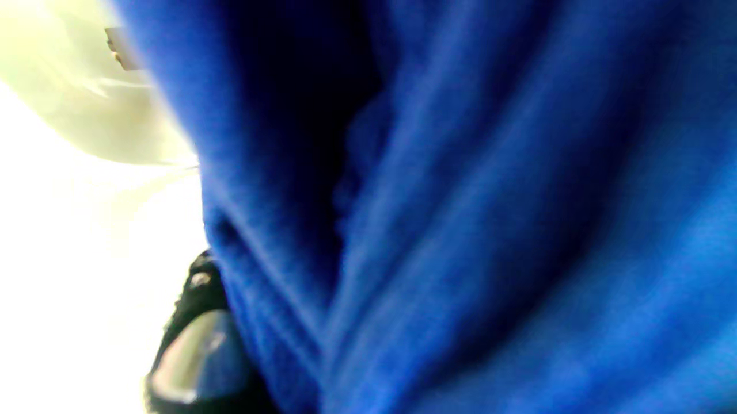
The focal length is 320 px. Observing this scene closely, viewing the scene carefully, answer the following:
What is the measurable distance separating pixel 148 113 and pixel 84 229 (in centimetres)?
11.3

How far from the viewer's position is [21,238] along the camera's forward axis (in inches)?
9.21

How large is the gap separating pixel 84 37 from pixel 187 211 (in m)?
0.15

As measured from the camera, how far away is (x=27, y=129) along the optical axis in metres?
0.19

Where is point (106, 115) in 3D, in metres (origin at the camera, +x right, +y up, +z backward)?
(-0.179, 0.062, -0.210)

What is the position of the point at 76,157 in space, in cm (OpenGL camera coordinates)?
(-22.1, 3.7, -23.2)

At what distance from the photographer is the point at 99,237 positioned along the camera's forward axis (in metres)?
0.25

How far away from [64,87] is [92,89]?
0.043ft

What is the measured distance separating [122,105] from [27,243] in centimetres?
13.7

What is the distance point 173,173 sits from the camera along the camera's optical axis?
0.28m

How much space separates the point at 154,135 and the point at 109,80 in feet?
0.20

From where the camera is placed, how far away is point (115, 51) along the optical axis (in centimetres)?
17.4

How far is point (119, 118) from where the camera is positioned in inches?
8.57

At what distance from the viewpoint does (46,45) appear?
0.512 ft

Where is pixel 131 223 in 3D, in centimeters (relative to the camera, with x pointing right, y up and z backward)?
(-20.0, -1.5, -26.1)

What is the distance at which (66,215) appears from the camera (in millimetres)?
246

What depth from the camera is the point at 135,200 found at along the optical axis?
0.871ft
